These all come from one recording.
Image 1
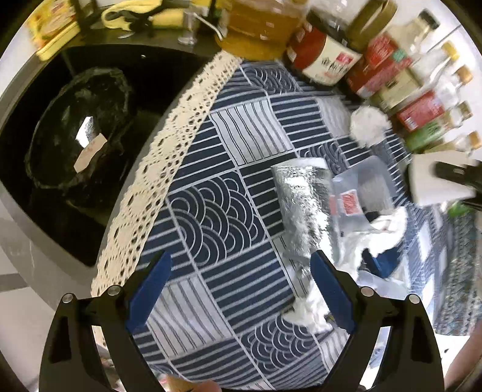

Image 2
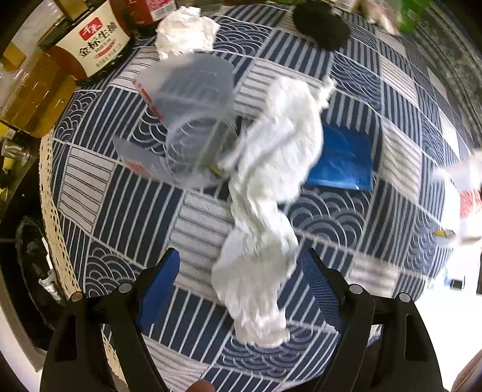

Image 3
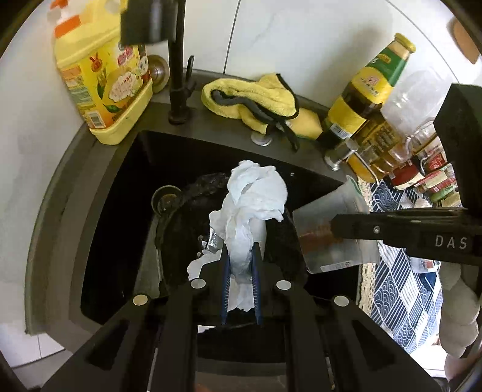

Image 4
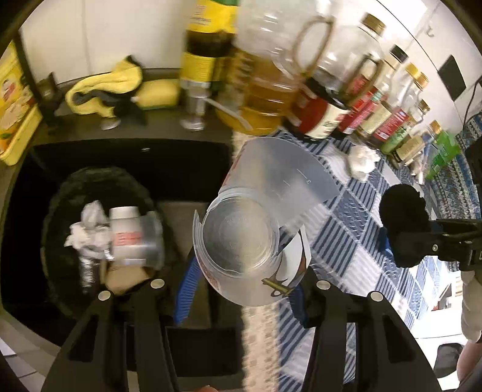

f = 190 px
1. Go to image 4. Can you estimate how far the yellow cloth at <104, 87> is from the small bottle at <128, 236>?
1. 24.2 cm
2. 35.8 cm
1
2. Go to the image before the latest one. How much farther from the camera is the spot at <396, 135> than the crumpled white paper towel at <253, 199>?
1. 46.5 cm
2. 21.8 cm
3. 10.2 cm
3
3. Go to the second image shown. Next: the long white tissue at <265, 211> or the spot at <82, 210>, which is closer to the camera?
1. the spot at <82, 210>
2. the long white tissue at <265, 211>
2
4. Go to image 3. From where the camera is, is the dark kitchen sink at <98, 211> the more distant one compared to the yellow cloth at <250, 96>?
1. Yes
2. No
2
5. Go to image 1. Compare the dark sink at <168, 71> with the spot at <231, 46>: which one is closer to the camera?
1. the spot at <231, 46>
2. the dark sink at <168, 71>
1
